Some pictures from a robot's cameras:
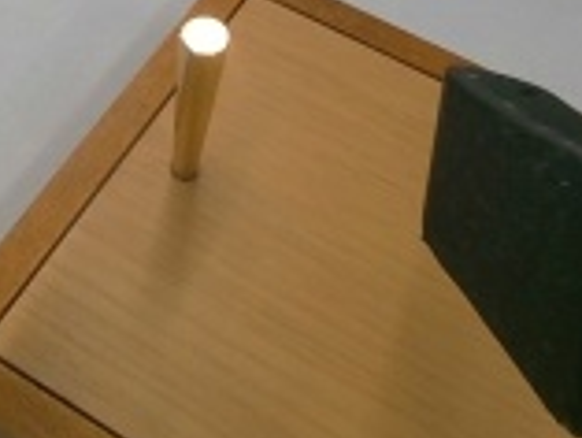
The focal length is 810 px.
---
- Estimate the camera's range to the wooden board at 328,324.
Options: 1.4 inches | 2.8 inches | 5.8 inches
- 5.8 inches
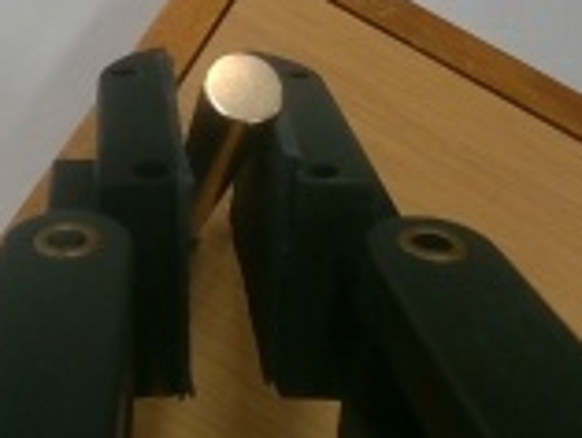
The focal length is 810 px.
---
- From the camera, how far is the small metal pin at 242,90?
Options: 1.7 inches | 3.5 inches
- 3.5 inches
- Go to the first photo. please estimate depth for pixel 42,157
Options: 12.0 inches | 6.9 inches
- 6.9 inches
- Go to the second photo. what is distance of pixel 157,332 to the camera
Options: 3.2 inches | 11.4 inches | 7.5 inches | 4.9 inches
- 3.2 inches
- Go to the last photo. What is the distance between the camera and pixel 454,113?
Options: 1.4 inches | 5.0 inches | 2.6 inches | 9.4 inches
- 5.0 inches
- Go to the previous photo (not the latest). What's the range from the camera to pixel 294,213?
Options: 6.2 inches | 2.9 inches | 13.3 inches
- 6.2 inches
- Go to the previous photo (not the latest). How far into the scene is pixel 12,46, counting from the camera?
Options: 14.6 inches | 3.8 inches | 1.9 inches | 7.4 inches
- 7.4 inches
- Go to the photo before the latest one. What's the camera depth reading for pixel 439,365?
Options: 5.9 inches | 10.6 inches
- 5.9 inches
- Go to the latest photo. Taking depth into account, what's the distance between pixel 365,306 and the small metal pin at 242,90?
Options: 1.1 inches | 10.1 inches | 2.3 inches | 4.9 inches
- 1.1 inches
